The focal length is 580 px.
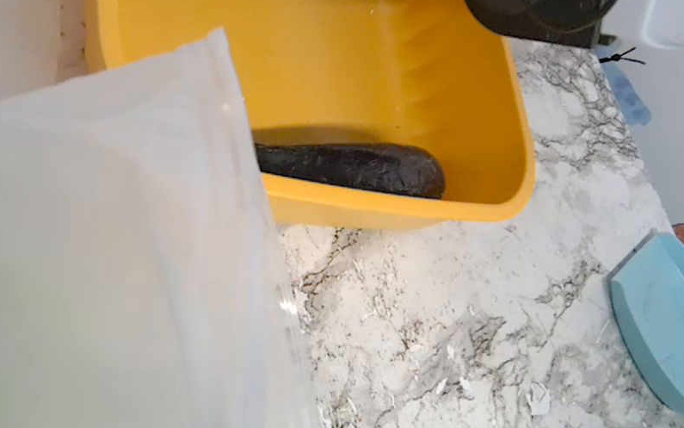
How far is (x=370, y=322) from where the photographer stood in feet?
1.087

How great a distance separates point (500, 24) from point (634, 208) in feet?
1.228

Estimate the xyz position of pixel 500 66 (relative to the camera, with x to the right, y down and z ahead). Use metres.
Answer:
(0.089, -0.081, 0.362)

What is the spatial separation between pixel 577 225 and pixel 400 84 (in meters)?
0.205

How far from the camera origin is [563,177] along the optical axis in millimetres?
517

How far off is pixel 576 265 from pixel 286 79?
0.280 meters

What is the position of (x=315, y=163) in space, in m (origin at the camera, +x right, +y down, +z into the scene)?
(-0.015, -0.023, 0.284)

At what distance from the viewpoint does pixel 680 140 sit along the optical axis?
2.187 feet

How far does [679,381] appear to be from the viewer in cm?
53.0

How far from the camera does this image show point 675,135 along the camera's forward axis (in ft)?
2.187

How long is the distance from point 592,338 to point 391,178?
0.247m

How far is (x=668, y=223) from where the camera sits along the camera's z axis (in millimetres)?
623

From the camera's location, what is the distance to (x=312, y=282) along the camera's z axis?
31.1 cm

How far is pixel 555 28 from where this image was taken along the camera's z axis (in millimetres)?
256

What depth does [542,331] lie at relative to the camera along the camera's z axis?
0.433 m

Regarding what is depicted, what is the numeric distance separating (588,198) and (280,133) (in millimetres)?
318

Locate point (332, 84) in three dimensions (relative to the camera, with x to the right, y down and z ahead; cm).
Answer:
(-0.8, -7.5, 36.3)
